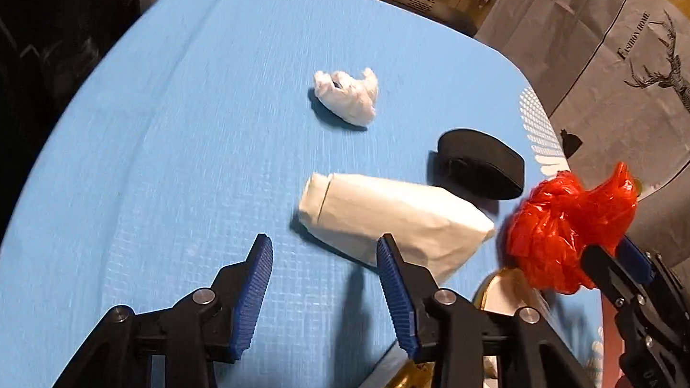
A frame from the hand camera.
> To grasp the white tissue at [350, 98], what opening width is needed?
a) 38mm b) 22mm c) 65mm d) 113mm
a
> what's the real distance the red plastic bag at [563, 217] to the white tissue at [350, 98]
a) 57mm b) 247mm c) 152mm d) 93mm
c
